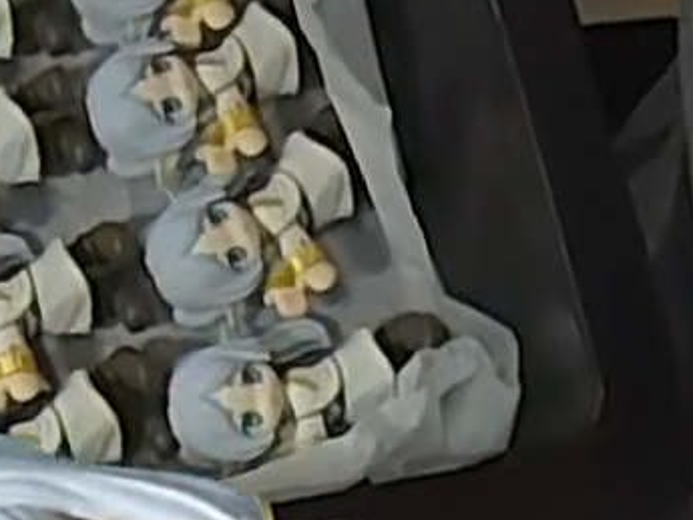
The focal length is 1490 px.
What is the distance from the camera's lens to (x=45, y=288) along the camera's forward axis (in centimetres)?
33.3

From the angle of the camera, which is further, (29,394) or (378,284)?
(378,284)

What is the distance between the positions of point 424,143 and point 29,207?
9.6cm

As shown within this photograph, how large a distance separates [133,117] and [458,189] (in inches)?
3.06

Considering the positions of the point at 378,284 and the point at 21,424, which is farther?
the point at 378,284

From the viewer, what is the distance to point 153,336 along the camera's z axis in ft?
1.168

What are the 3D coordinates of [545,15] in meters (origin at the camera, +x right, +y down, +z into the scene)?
(0.043, -0.054, 0.342)

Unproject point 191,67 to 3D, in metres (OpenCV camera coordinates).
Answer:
(-0.037, -0.046, 0.354)

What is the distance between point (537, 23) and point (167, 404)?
11.8 cm

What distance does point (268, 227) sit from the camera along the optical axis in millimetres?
348

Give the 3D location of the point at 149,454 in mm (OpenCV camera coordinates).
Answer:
(-46, 46, 346)

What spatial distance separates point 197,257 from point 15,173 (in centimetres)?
5.1

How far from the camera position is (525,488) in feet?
0.898

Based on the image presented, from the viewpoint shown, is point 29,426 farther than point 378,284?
No

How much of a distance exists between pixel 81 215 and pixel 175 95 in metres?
0.040

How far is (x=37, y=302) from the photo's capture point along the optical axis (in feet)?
1.094

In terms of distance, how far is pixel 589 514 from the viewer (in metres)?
0.272

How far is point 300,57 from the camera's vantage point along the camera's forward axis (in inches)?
14.21

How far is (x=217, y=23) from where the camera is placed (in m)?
0.360

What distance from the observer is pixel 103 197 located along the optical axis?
36.4cm

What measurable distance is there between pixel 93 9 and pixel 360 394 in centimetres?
11.3
